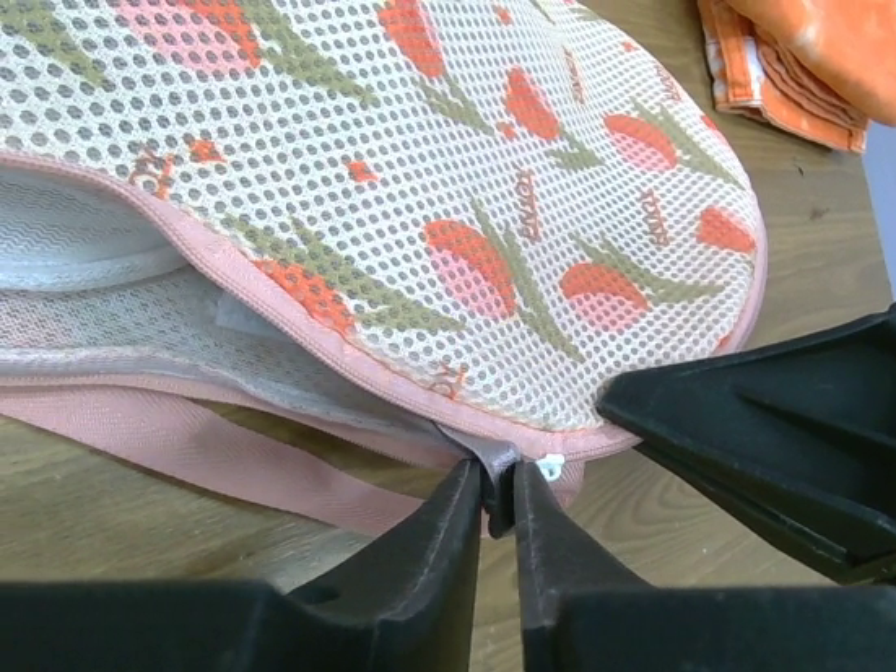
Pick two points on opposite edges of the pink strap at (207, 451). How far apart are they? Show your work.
Real span ≈ 1.8 cm
Edge pixels: (196, 484), (220, 417)
Span in the image = √((220 - 196)² + (484 - 417)²) = 71 px
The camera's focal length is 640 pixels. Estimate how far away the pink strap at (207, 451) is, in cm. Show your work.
Distance = focal length × real span / span in the image = 640 × 1.8 / 71 = 16.2 cm
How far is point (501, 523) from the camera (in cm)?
14.4
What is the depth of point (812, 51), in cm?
35.8
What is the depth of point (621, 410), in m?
0.169
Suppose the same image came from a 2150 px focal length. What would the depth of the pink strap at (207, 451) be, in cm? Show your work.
Distance = focal length × real span / span in the image = 2150 × 1.8 / 71 = 54.5 cm
